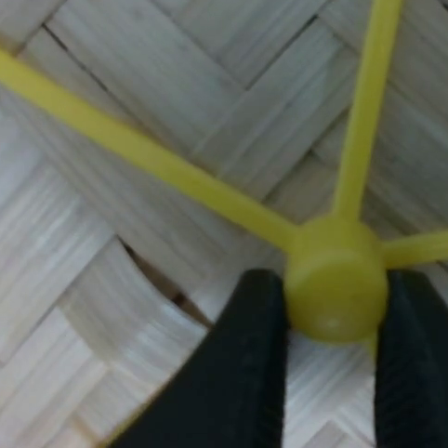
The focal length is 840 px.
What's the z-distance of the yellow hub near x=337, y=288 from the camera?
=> 0.103 m
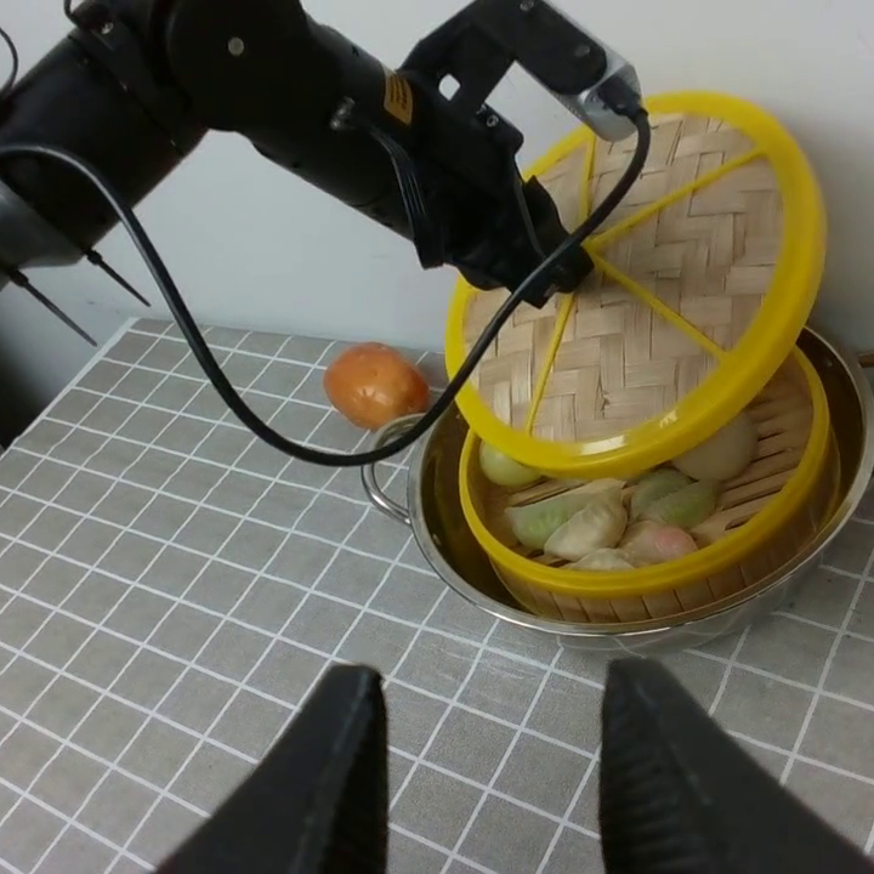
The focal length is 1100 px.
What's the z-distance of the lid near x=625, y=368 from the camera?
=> 0.550 m
